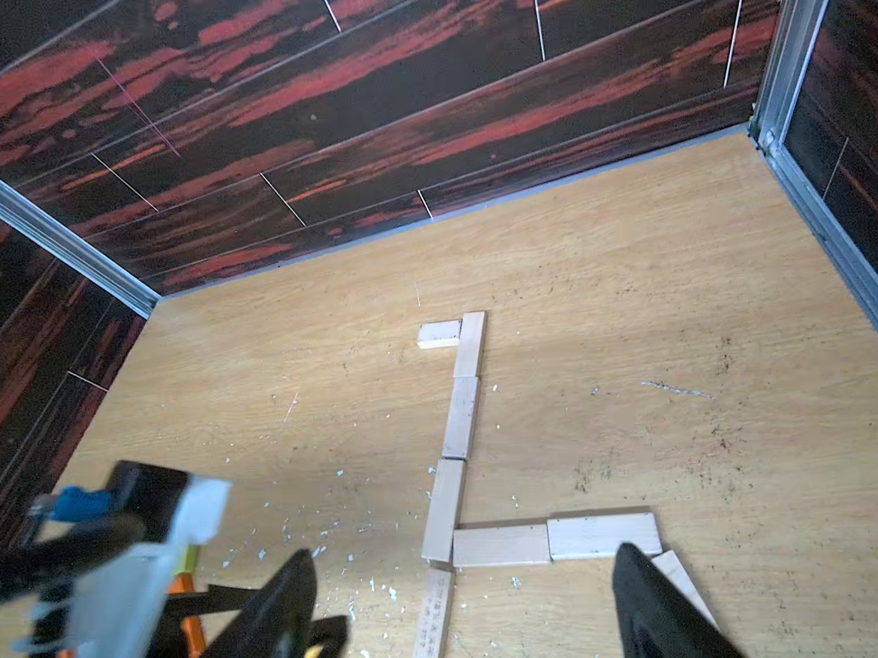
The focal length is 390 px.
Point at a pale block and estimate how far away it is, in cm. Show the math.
Pixel: (582, 538)
Edges: (549, 539), (657, 533)
Size in the image = √((657 - 549)² + (539 - 533)²) = 108 px
Actual size ≈ 8.7 cm
Depth = focal length × actual size / size in the image = 390 × 8.7 / 108 = 31.4 cm
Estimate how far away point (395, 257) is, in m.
0.643
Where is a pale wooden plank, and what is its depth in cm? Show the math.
Pixel: (466, 385)
Edges: (455, 458), (467, 377)
Size in the image = √((467 - 455)² + (458 - 377)²) = 82 px
Actual size ≈ 8.8 cm
Depth = focal length × actual size / size in the image = 390 × 8.8 / 82 = 41.9 cm
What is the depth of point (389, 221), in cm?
67.5
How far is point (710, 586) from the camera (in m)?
0.300
